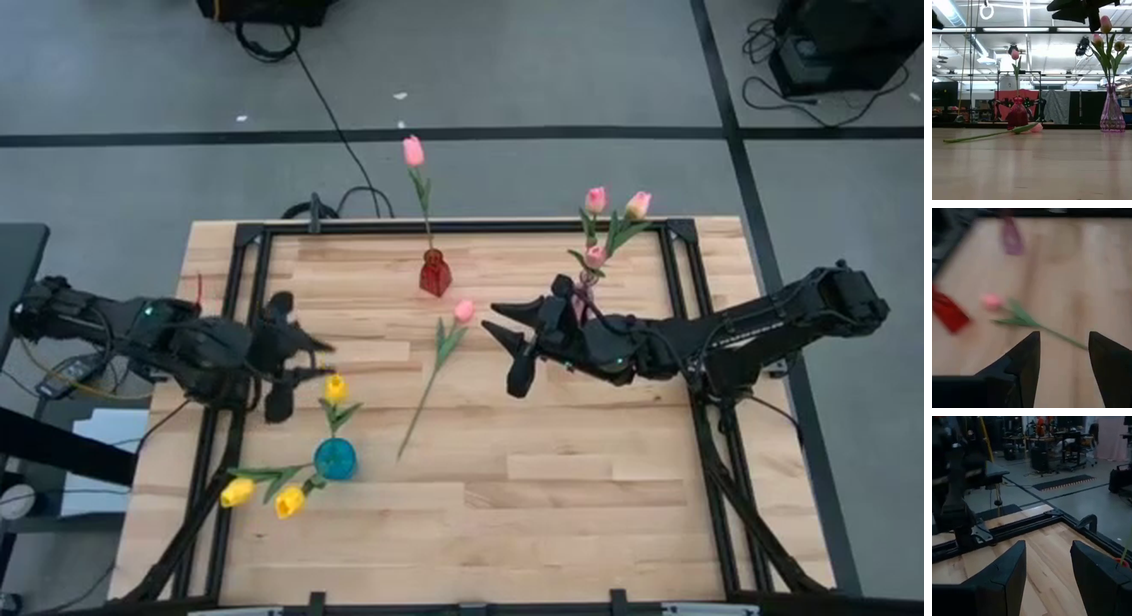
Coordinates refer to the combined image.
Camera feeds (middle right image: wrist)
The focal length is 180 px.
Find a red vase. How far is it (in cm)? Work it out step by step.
Location: (946, 310)
Edges: (934, 314), (952, 300)
Size in pixels = sqrt((952 - 934)**2 + (314 - 300)**2) = 23 px
Real size ~ 4.4 cm
Distance from the camera = focal length * real size / size in pixels = 180 * 4.4 / 23 = 34.4 cm
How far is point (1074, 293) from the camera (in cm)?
44.2
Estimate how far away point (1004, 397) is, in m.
0.047
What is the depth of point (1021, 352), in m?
0.076
